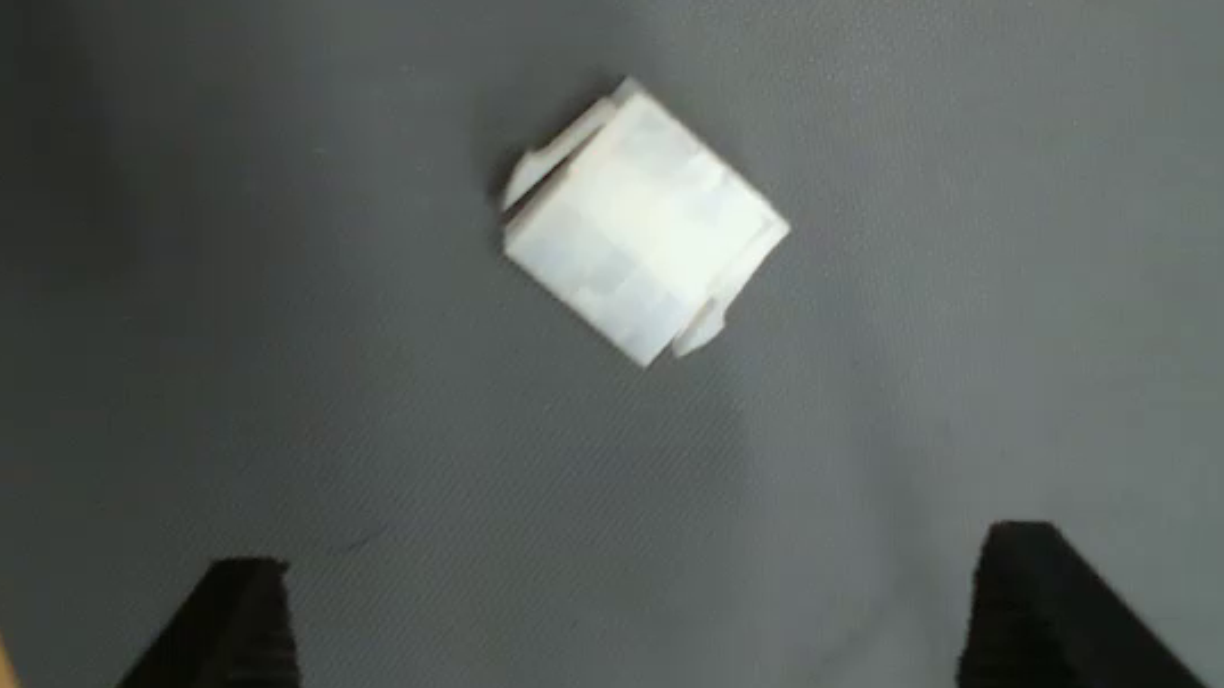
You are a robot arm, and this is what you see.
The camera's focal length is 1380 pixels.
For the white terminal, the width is 1.1 inches.
